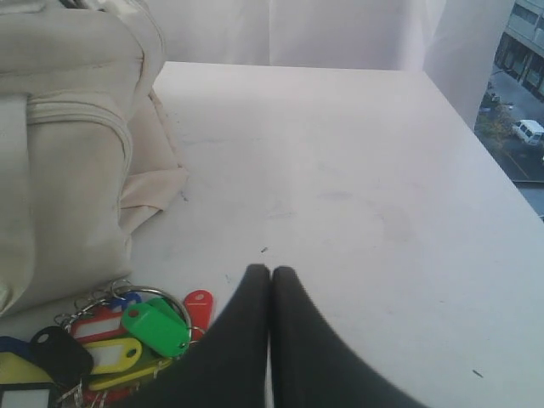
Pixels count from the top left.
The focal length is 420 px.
**Question:** I want to know how far the surface at (114, 189) is from the camera. In metres, please. Just the number.
**Answer:** 0.272

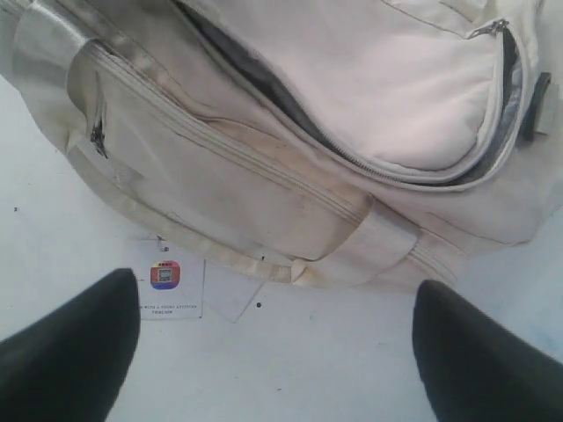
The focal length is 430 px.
**Question:** I want to know how far the surface at (257, 339) is from the camera. In metres, please. Just the number.
**Answer:** 0.401

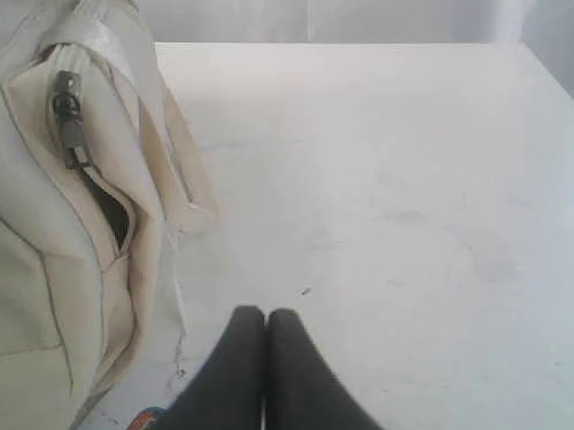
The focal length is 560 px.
**Question:** I want to know how far the surface at (191, 288) is from the camera. In metres, please. Just the number.
**Answer:** 0.351

